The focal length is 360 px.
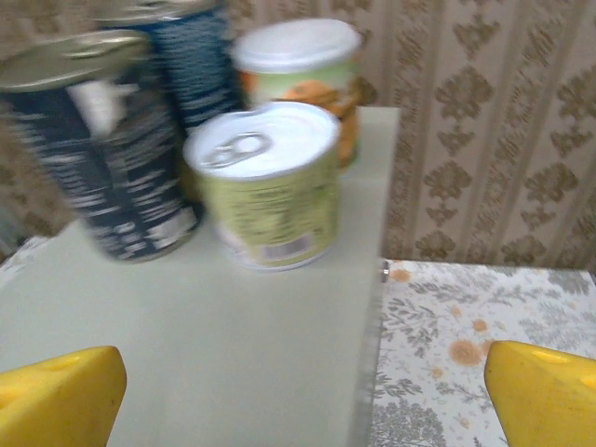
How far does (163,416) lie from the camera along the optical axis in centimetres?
14.6

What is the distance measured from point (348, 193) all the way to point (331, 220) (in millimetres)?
50

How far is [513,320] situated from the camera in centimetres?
53.9

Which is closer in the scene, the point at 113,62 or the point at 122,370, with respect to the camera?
the point at 122,370

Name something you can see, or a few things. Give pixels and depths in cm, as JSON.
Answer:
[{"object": "blue can", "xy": [102, 140], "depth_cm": 16.4}]

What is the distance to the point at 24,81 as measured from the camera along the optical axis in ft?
0.482

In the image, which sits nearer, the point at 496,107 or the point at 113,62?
the point at 113,62

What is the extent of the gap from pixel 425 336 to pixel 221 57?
0.473m

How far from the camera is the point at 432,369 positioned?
498 mm

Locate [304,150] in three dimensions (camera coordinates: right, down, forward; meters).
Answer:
(0.002, -0.034, 0.169)

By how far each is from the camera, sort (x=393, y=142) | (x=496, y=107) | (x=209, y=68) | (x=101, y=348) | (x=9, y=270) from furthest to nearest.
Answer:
1. (x=9, y=270)
2. (x=496, y=107)
3. (x=393, y=142)
4. (x=209, y=68)
5. (x=101, y=348)

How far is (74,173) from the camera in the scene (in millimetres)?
171

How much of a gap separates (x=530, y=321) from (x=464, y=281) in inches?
4.25

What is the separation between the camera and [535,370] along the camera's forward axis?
0.075 metres

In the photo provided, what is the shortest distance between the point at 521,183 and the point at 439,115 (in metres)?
0.170

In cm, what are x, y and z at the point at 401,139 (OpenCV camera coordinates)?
(14.4, -12.0, 51.8)

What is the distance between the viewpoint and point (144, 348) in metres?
0.171

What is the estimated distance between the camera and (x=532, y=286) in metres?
0.580
